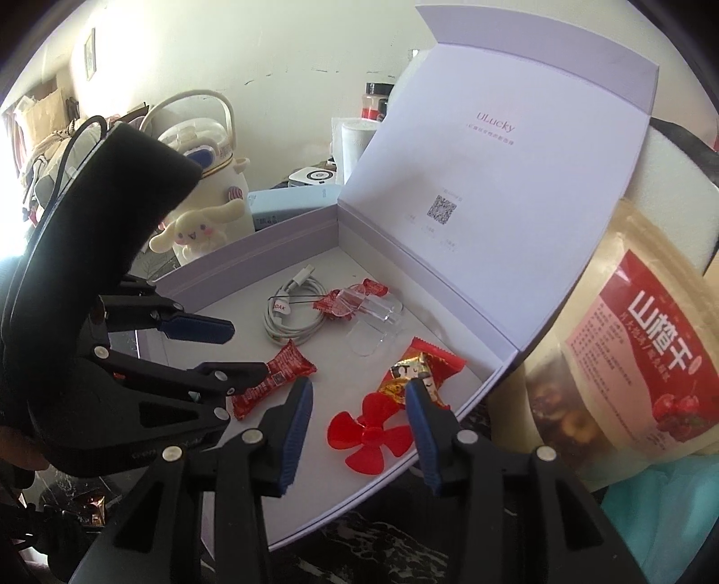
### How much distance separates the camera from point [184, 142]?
165 mm

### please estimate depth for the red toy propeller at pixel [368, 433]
159 mm

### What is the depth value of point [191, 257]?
216 mm

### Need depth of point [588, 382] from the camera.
100 mm

